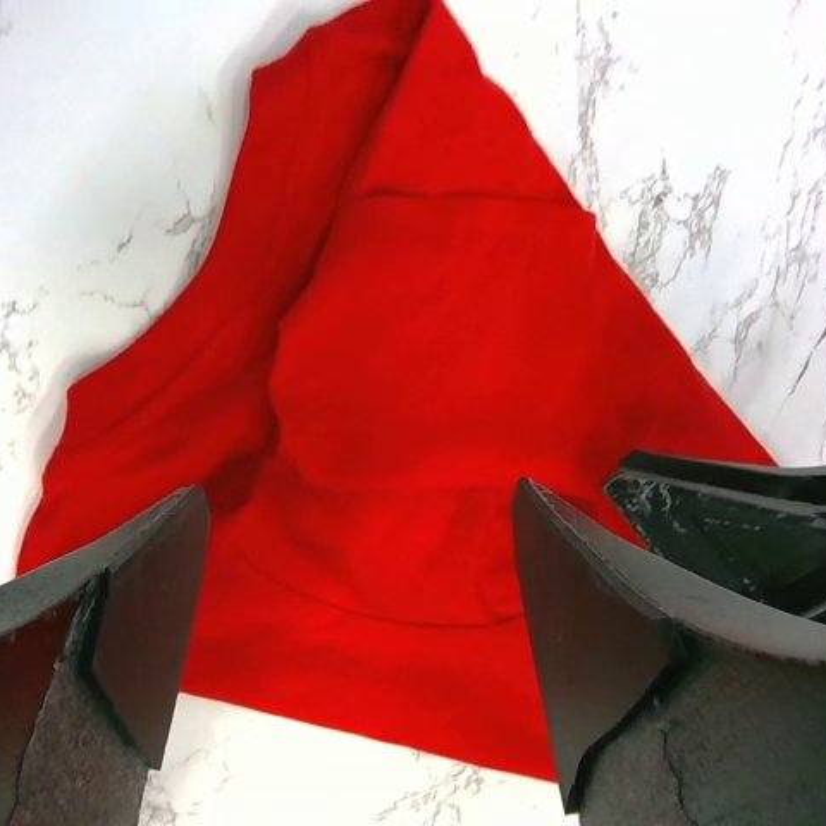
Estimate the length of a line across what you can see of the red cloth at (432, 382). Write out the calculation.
True span: about 26.4 cm
Edges: (213, 698), (567, 188)
Span in pixels = sqrt((567 - 213)^2 + (698 - 188)^2) = 621 px
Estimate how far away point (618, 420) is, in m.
0.353
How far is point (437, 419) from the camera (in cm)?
27.8
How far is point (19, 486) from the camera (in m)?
0.227
